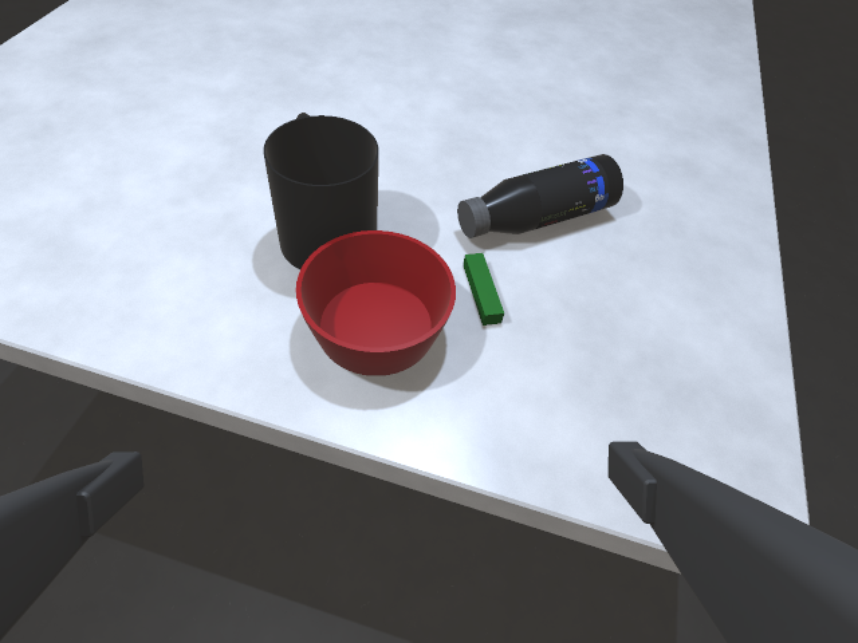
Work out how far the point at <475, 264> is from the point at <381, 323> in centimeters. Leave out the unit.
9
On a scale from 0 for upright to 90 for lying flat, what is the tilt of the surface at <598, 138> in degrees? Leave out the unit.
90
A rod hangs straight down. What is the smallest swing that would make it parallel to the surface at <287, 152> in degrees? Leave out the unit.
0
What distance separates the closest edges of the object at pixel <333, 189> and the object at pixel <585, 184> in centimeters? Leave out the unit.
7
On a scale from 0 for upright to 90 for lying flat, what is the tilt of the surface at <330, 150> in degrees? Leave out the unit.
0
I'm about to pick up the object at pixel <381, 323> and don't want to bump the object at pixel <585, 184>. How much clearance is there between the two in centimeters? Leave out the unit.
6
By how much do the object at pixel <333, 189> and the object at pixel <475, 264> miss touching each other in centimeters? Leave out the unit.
7
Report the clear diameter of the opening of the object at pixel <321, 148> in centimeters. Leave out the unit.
7
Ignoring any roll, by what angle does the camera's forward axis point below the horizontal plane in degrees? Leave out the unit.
52
